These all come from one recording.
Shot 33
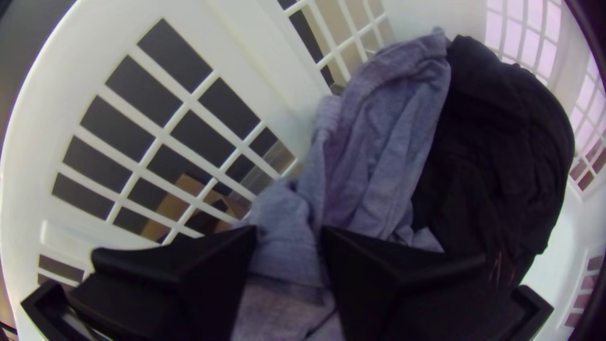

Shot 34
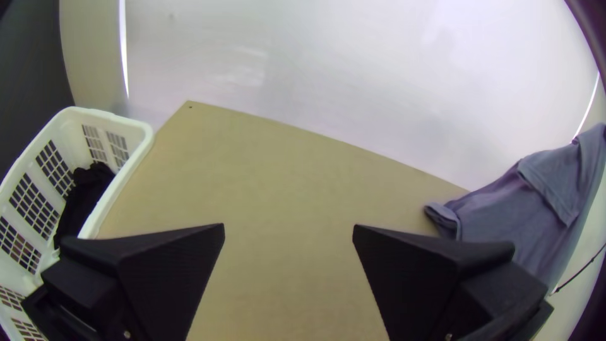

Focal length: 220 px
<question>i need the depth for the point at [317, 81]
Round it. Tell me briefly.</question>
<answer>It's roughly 50 centimetres from the lens.</answer>
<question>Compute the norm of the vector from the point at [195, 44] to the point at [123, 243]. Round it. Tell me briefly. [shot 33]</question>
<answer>12 centimetres or so.</answer>
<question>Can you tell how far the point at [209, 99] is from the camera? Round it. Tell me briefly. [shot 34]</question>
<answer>59 centimetres or so.</answer>
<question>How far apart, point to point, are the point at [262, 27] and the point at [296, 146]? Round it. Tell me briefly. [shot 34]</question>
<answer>That's roughly 30 centimetres.</answer>
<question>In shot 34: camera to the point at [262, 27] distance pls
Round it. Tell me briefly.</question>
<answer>Approximately 42 centimetres.</answer>
